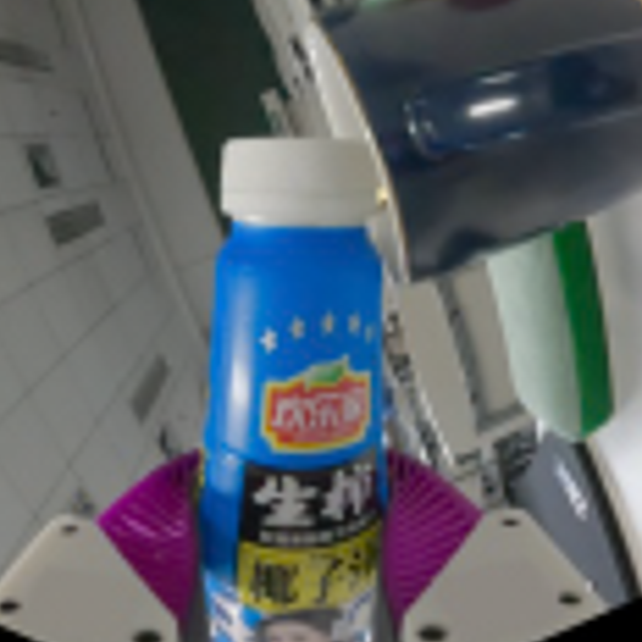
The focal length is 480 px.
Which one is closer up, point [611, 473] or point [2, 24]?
Of point [2, 24] and point [611, 473], the one nearer the lens is point [611, 473].
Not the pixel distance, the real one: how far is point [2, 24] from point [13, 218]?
The Euclidean distance from point [2, 24] to point [13, 218] measures 2.32 m.
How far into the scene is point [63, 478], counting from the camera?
The picture puts point [63, 478] at a depth of 2.94 m.
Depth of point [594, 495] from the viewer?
Seen from the camera, point [594, 495] lies at a depth of 0.29 m.
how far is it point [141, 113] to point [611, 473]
Measured in 3D, the distance from point [141, 113] to point [611, 473] is 6.43 m.
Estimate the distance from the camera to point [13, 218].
From the lens, point [13, 218] is about 3.27 m away.
